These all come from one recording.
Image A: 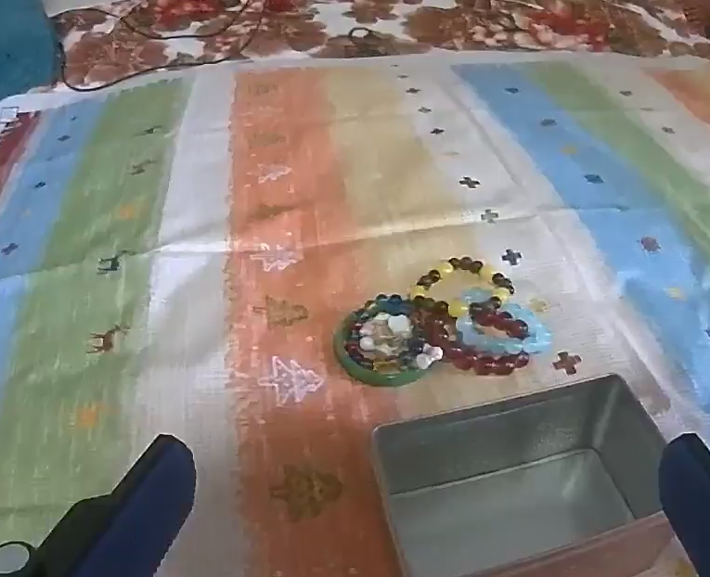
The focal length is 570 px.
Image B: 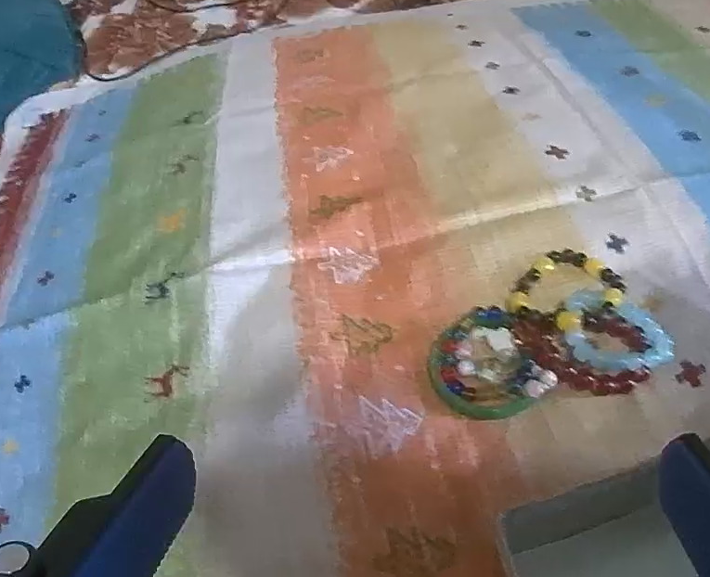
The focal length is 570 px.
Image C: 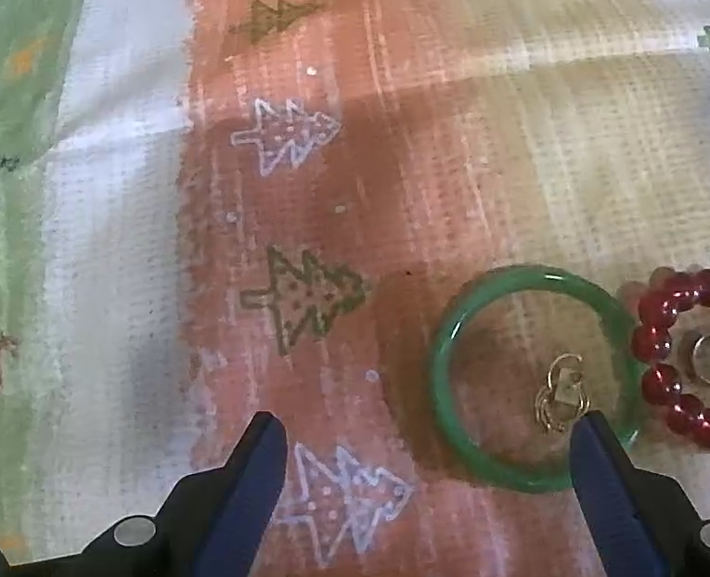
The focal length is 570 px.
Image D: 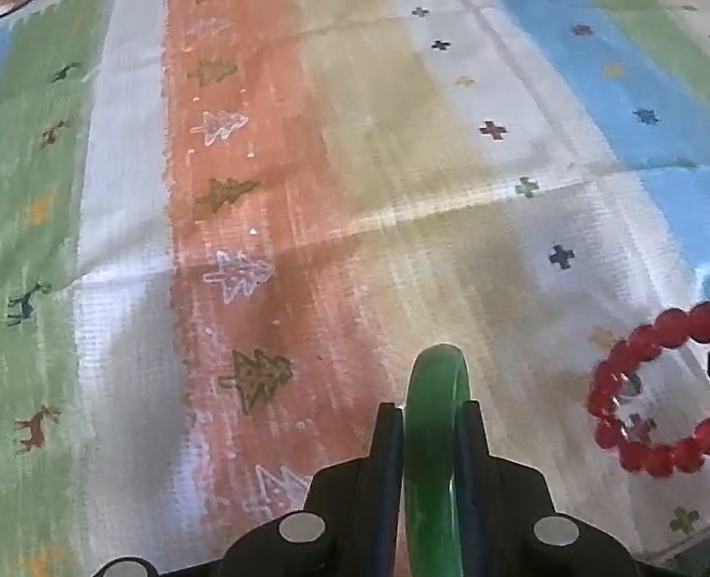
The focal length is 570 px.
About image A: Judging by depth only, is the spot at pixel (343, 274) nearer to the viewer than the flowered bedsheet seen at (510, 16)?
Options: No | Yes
Yes
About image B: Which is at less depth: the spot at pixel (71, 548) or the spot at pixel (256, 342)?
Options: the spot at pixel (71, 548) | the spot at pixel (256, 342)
the spot at pixel (71, 548)
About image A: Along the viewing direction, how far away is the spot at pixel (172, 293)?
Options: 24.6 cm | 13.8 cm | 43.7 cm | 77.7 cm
43.7 cm
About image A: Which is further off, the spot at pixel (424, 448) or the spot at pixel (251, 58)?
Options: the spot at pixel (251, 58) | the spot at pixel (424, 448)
the spot at pixel (251, 58)
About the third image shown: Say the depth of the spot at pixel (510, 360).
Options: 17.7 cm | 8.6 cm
17.7 cm
